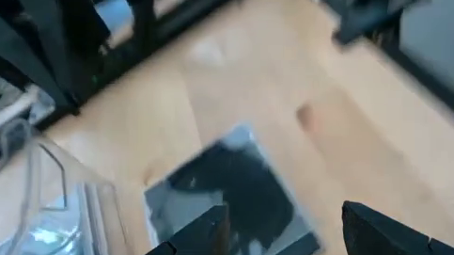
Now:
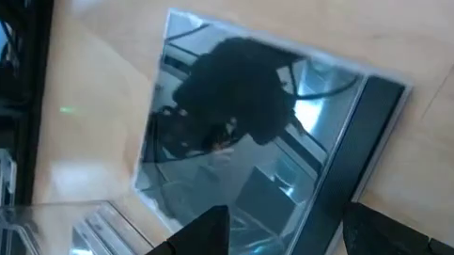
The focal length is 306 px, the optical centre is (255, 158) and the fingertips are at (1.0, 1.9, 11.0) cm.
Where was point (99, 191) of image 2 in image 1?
[107, 173]
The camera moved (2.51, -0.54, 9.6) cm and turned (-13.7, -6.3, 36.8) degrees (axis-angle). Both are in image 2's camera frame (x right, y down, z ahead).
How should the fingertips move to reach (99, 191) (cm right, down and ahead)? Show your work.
In image 1: (107, 173)
Lens distortion: small
Corrected for the turn = (107, 173) rotated by (13.7, 6.3, -36.8) degrees = (160, 176)
Parallax in x = 160 - 99 = 61 px
Pixels from centre = 160 - 255 = -95 px
Depth = (focal length · move right - pixels from centre · move ahead) / parallax = (306 · 2.51 - (-95) · 9.6) / 61 = (768.06 - (-912)) / 61 = 1680.06 / 61 = 27.5 cm
Right of the camera ≈ -14.2 cm
Down from the camera ≈ 3.0 cm
Offset = (right, down, depth) - fingertips = (-14.2, 3.0, 27.5) - (1.0, 1.9, 11.0) = (-15.2, 1.1, 16.5) cm
Would closing now pinch that exact spot? no
